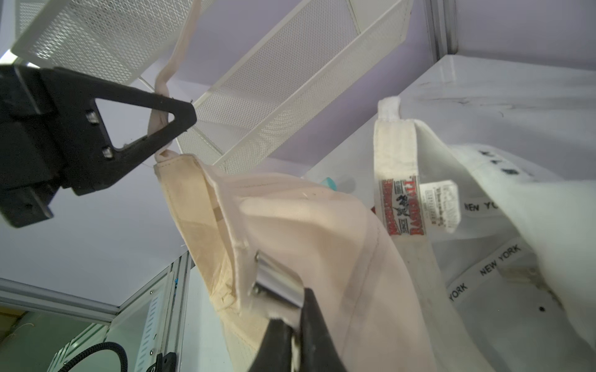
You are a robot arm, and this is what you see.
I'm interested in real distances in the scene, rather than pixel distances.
the point at column 289, row 102 → the point at column 144, row 143 length: 15.6 centimeters.
the point at column 61, row 141 → the point at column 394, row 25 length: 31.3 centimeters.
the point at column 527, row 176 → the point at column 189, row 270 length: 57.1 centimeters.
farther from lens, the point at column 394, row 25 or the point at column 151, row 235: The point at column 151, row 235.
camera-to-point at column 144, row 143 distance: 15.0 centimeters.
deeper of the point at column 289, row 102 and the point at column 61, row 141: The point at column 289, row 102.
the point at column 527, row 176 depth estimate: 10.9 centimeters.
the point at column 189, row 270 depth (from camera): 49.5 centimeters.
